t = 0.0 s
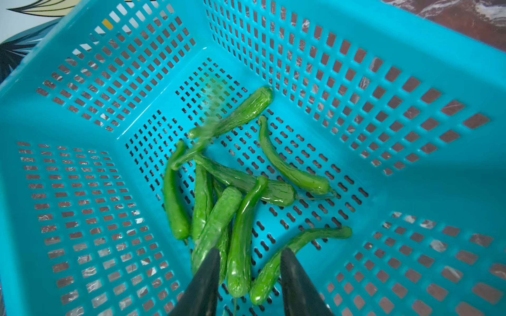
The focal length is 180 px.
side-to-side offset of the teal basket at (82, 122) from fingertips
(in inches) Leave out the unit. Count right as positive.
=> -8.4
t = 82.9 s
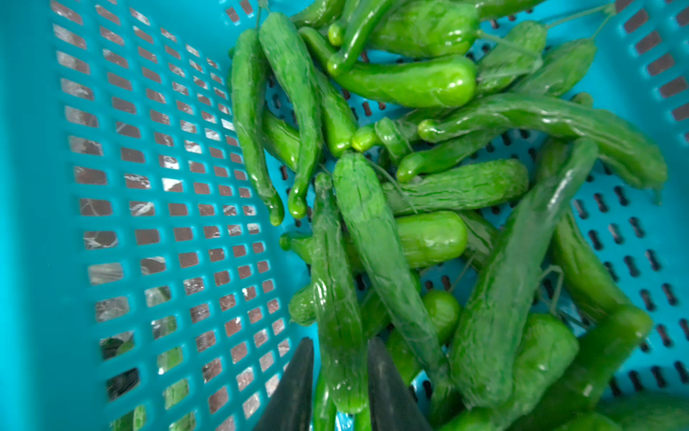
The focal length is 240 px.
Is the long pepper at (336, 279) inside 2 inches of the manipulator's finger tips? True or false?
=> True
